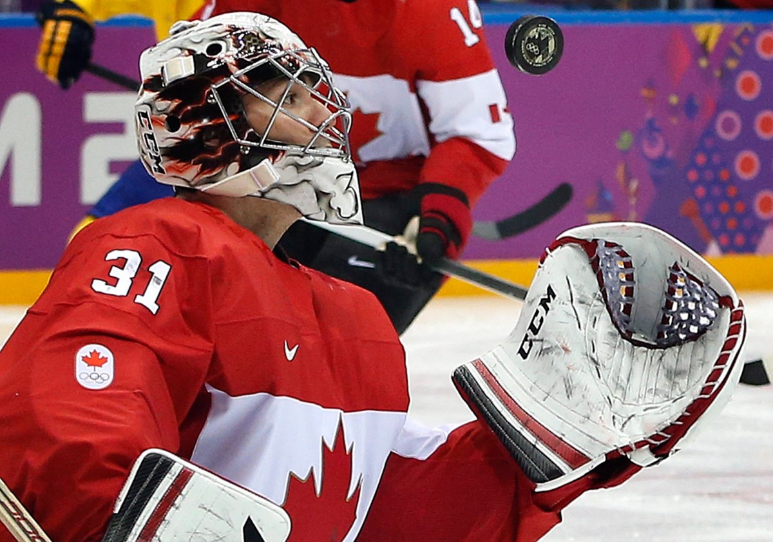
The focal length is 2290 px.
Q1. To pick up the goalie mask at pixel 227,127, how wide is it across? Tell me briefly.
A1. Best guess: 22 centimeters.

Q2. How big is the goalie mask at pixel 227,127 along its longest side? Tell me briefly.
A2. Best guess, 31 centimeters.

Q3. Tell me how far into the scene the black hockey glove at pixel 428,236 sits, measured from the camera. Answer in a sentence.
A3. That's 420 centimeters.

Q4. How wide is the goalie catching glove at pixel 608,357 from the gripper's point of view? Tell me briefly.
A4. roughly 29 centimeters

